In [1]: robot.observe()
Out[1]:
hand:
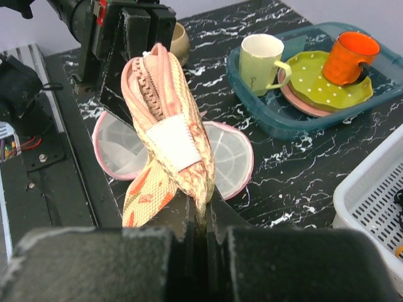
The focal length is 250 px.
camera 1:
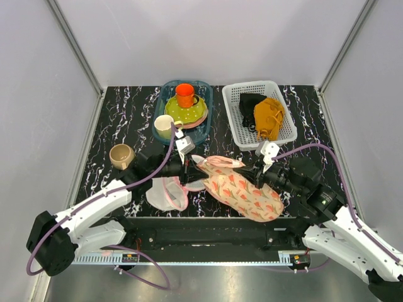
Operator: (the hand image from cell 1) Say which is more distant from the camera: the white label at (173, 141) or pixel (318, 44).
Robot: Pixel (318, 44) is the more distant one.
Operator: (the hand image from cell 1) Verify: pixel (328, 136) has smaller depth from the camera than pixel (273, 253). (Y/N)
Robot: N
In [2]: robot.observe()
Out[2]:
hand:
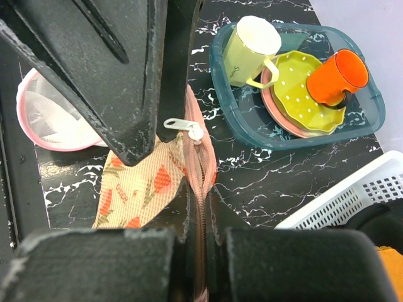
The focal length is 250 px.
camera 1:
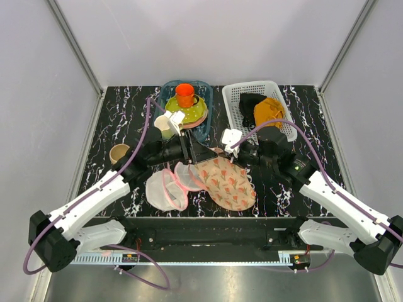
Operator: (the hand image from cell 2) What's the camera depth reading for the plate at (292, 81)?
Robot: 0.53 m or so.
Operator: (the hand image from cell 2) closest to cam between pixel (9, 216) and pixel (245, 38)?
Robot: Pixel (9, 216), it seems.
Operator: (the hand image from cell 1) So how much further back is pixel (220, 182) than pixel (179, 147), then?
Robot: 0.34 m, approximately.
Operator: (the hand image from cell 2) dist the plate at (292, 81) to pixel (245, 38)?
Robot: approx 0.19 m
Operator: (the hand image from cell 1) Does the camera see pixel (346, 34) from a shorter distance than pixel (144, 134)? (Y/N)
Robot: N
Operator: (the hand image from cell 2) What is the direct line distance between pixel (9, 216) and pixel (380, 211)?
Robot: It comes to 0.57 m.
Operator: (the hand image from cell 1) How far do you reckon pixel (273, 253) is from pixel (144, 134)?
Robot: approx 0.08 m
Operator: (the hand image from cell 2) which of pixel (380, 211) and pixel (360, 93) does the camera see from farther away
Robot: Pixel (360, 93) is the farther one.
